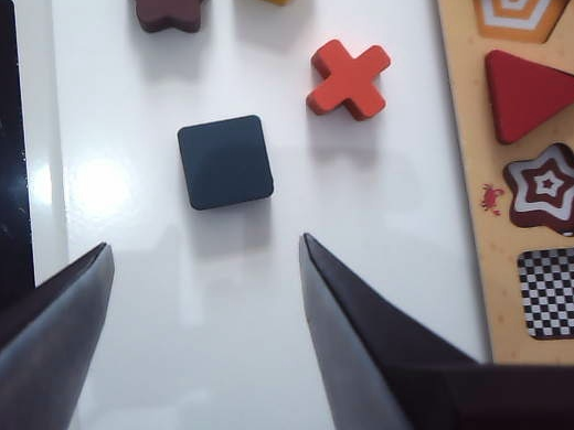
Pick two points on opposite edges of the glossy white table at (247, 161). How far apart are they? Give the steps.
True span: about 16.3 cm
Opposite edges: (64, 172), (456, 150)
Span in the image = sqrt((456 - 64)^2 + (172 - 150)^2) = 393 px
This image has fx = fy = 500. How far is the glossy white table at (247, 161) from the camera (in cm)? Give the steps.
Distance from the camera = focal length * true span / span in the image = 500 * 16.3 / 393 = 20.7 cm
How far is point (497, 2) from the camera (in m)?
0.208
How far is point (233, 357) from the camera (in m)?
0.200
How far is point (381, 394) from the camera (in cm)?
6.4
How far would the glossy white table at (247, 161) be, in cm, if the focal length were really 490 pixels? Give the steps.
Distance from the camera = focal length * true span / span in the image = 490 * 16.3 / 393 = 20.3 cm
